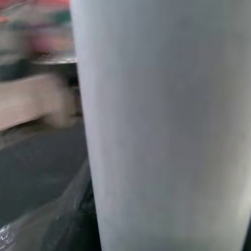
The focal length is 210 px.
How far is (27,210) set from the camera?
11.39 inches

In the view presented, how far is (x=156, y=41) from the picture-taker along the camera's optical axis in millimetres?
41

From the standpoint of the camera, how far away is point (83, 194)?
0.205 ft

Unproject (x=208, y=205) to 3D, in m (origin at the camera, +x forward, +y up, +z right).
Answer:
(0.057, -0.022, 0.023)

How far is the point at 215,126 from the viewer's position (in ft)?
0.156

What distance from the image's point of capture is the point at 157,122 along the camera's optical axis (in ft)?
0.157

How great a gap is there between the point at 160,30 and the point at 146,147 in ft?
0.086

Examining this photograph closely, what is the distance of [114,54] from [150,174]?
0.030 m

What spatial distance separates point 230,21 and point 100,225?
0.199 ft

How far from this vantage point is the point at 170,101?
45 millimetres

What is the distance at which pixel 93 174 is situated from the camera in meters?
0.062

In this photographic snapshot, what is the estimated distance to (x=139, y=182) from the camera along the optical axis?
0.183ft

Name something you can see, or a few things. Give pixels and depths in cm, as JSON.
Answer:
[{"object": "leg", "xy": [177, 131], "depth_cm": 4.8}]

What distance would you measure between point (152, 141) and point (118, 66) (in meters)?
0.019

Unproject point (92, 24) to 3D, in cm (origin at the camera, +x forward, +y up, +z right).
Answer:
(4.5, 2.2, -0.7)
